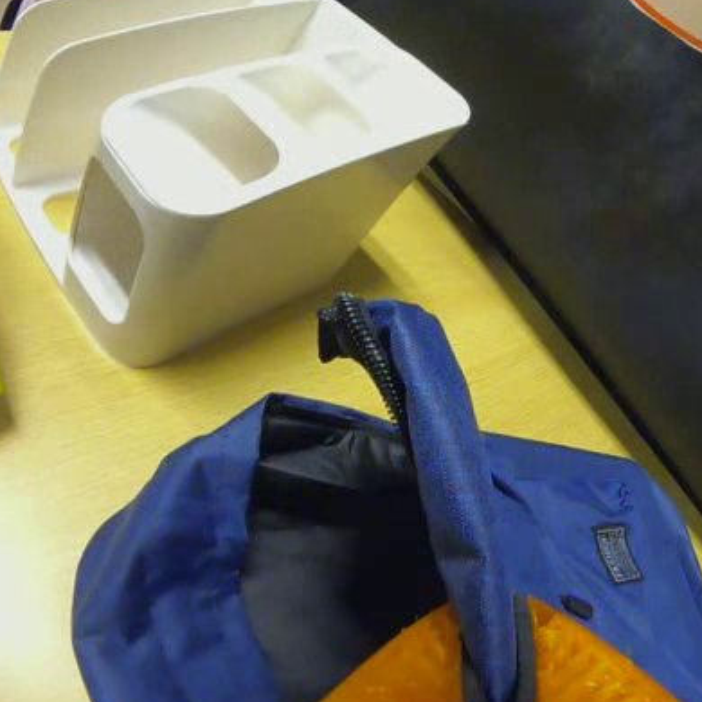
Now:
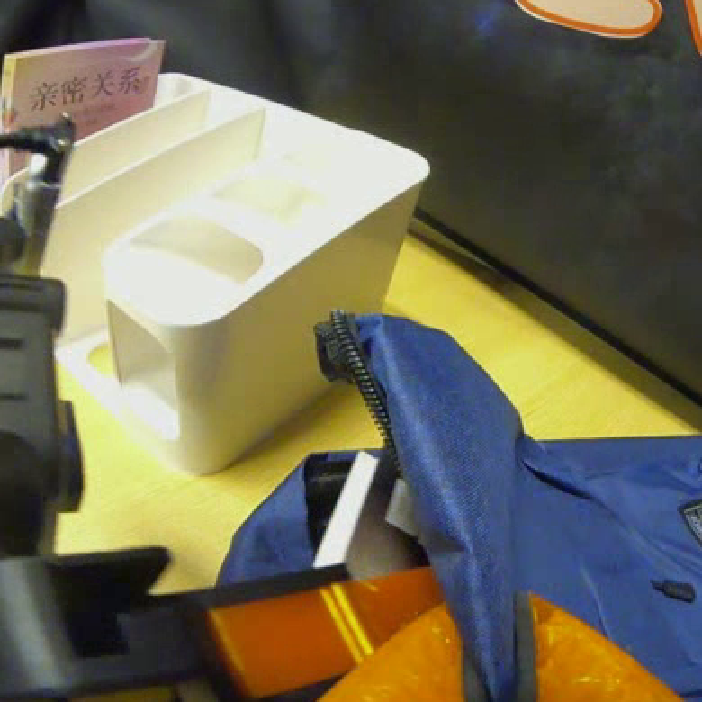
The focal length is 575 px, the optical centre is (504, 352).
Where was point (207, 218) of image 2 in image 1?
[229, 98]
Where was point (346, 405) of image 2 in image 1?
[296, 334]
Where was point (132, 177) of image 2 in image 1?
[161, 33]
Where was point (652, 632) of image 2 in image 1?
hidden
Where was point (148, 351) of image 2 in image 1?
[119, 224]
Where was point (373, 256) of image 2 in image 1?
[380, 187]
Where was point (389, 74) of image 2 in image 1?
[457, 8]
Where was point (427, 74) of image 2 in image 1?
[495, 21]
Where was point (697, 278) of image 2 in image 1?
[675, 304]
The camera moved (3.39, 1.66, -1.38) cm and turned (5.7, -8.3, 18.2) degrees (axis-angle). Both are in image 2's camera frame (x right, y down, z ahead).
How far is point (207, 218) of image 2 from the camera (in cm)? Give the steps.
Match in image 1: (229, 98)
Lens distortion: too large to triangulate
Estimated depth ≈ 31.5 cm
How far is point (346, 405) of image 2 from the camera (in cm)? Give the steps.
Match in image 1: (296, 334)
Lens distortion: too large to triangulate
Estimated depth ≈ 43.2 cm
